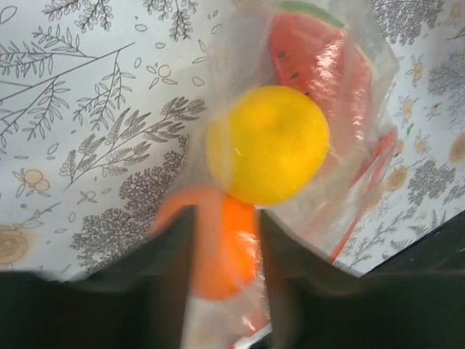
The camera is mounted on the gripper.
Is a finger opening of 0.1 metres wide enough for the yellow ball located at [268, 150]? Yes.
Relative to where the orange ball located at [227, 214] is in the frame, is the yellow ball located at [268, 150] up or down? Up.
